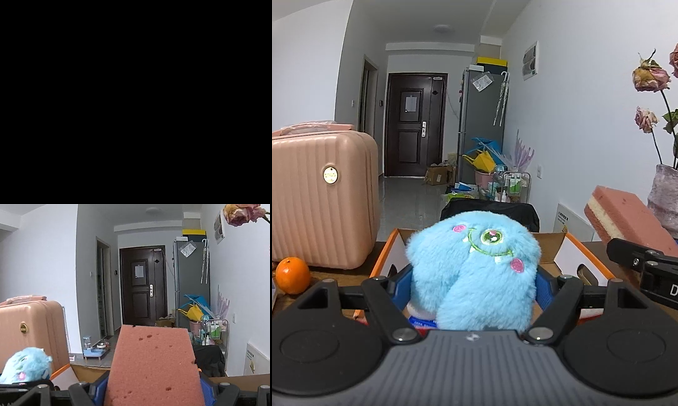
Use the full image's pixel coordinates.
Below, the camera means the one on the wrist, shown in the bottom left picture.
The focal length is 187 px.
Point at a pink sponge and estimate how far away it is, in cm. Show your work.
Location: (154, 368)
Opposite edges: (109, 374), (199, 376)
Size in the image = √((199 - 109)² + (376 - 374)²) = 90 px
Physical size ≈ 6.3 cm
Distance = focal length × physical size / size in the image = 187 × 6.3 / 90 = 13.1 cm
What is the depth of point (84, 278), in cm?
277.4
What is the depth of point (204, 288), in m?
2.820
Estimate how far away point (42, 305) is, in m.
0.406
